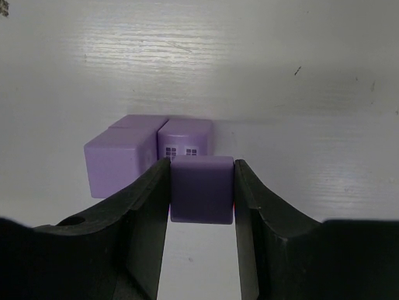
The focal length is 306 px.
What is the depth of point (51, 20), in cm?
19.6
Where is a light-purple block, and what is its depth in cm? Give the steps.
Position in the image: (201, 196)
Edge pixels: (202, 156), (202, 223)
Size in the image = 223 - 156 = 67 px
Real size ~ 3.0 cm
Distance from the camera = focal length * real size / size in the image = 306 * 3.0 / 67 = 13.7 cm
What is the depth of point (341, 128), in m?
0.195
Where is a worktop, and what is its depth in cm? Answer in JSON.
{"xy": [285, 36], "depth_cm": 18.3}
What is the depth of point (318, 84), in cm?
18.9
